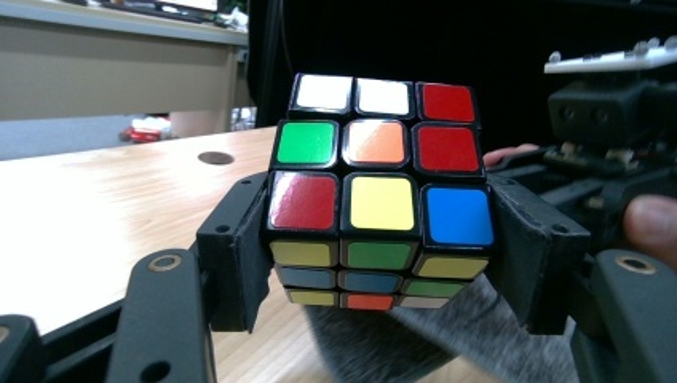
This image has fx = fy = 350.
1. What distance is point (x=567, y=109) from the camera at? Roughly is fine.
That's 202 millimetres.
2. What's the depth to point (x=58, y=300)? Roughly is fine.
Estimated at 227 millimetres.
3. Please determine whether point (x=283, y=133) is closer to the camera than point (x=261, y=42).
Yes
